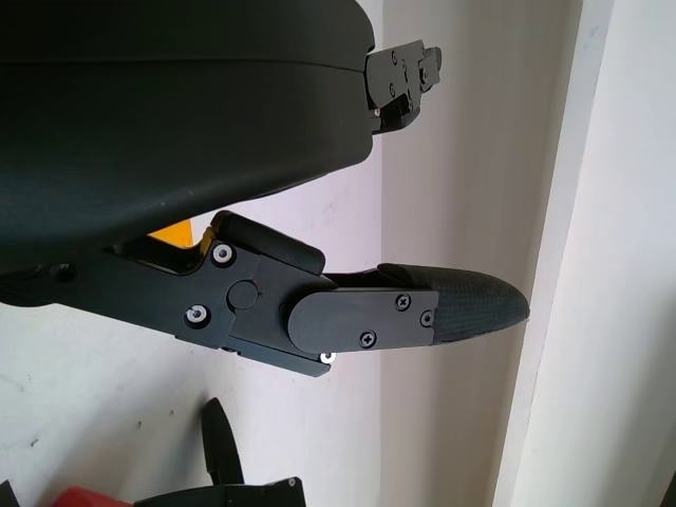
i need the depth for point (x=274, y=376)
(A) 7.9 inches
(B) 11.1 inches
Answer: B
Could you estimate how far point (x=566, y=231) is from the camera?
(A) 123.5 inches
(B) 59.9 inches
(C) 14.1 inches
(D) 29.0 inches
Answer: C
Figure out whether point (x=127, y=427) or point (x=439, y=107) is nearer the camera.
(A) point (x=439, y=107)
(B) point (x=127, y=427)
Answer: B
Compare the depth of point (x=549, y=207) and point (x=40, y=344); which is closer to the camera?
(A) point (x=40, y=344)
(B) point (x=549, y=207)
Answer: A
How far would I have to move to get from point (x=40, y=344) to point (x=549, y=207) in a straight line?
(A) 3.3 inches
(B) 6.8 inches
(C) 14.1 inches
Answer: C
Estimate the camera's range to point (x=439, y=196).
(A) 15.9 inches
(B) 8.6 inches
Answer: A
